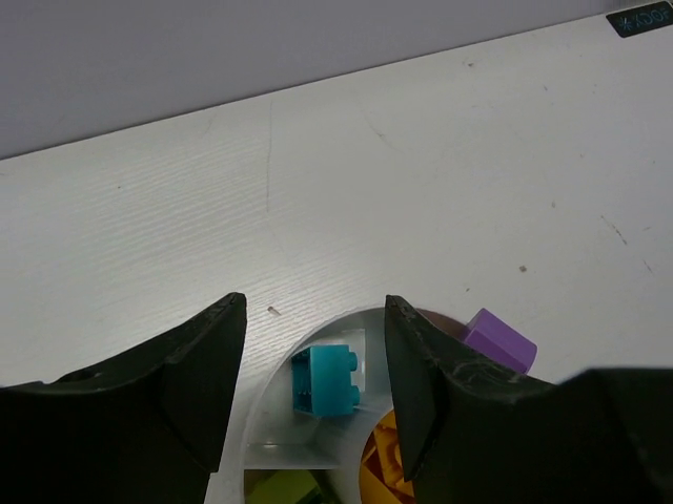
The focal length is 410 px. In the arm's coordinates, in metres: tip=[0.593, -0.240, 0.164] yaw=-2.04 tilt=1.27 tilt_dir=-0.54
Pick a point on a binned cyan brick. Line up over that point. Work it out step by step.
Binned cyan brick: pixel (327, 381)
Going straight down, the gripper lands at: (277, 356)
Error right in the image ~ 0.015 m
Error up in the image ~ -0.024 m
Image right, in the arm's axes = (cos(yaw), sin(yaw)) = (cos(-2.04), sin(-2.04)) = (-0.452, -0.892)
Image up, in the arm's axes = (-sin(yaw), cos(yaw)) = (0.892, -0.452)
Move = error right * image right + error up * image up = 0.015 * (-0.452, -0.892) + (-0.024) * (0.892, -0.452) = (-0.028, -0.003) m
Goal = tip + move = (0.593, -0.240) + (-0.028, -0.003) = (0.565, -0.243) m
Length of the move = sqrt((-0.028)**2 + (-0.003)**2) = 0.028 m
Lined up to begin with (within 0.02 m)? 0.028 >= 0.02, so no
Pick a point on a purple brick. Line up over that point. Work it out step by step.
Purple brick: pixel (497, 338)
Going straight down, the gripper lands at: (277, 356)
Error right in the image ~ 0.094 m
Error up in the image ~ -0.004 m
Image right, in the arm's axes = (cos(yaw), sin(yaw)) = (cos(-2.04), sin(-2.04)) = (-0.452, -0.892)
Image up, in the arm's axes = (-sin(yaw), cos(yaw)) = (0.892, -0.452)
Move = error right * image right + error up * image up = 0.094 * (-0.452, -0.892) + (-0.004) * (0.892, -0.452) = (-0.046, -0.082) m
Goal = tip + move = (0.593, -0.240) + (-0.046, -0.082) = (0.547, -0.322) m
Length of the move = sqrt((-0.046)**2 + (-0.082)**2) = 0.094 m
Lined up to begin with (within 0.02 m)? 0.094 >= 0.02, so no
